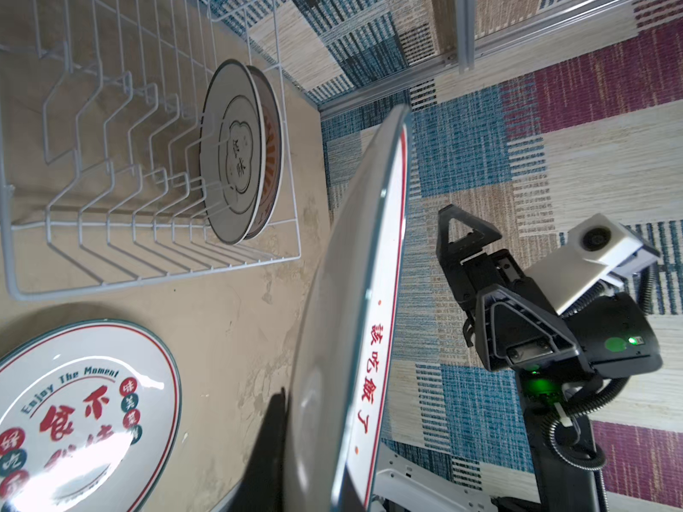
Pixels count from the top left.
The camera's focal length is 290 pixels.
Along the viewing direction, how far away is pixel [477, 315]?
10.0 in.
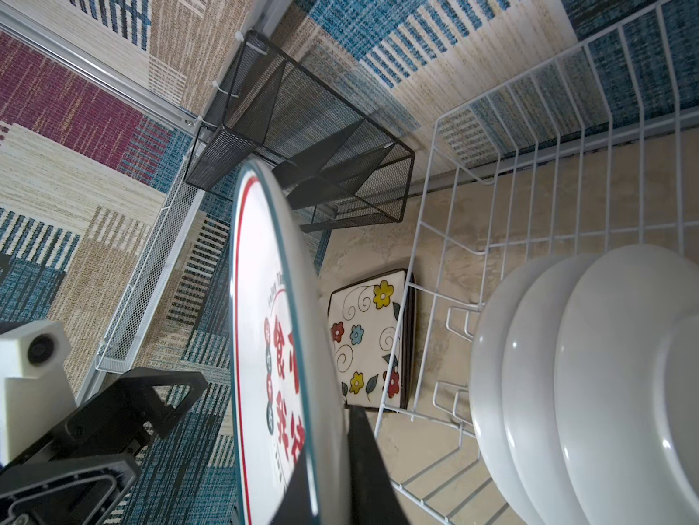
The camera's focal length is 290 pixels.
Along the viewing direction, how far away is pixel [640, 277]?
7.8 in.
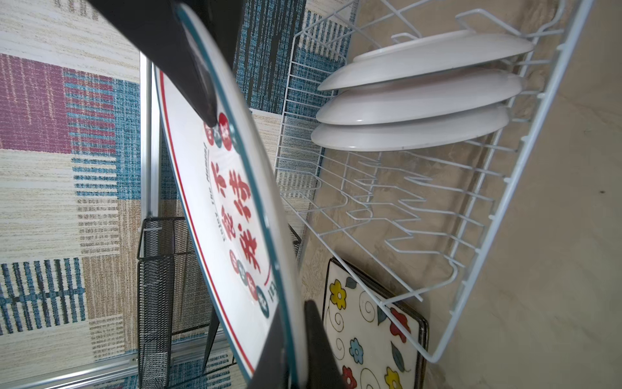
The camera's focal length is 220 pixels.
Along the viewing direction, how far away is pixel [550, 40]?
8.3 in.
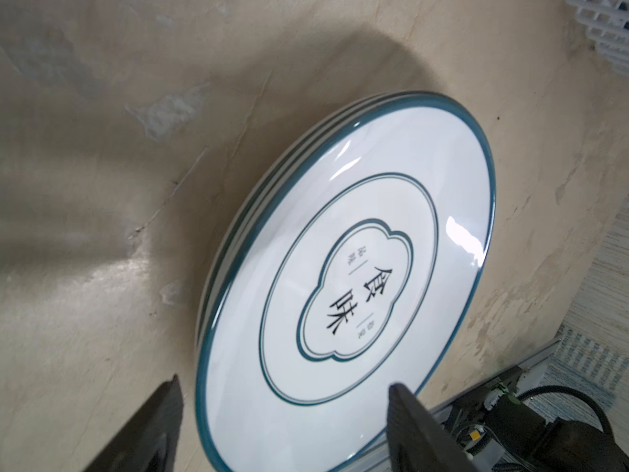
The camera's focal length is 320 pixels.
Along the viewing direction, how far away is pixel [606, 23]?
10.0 in.
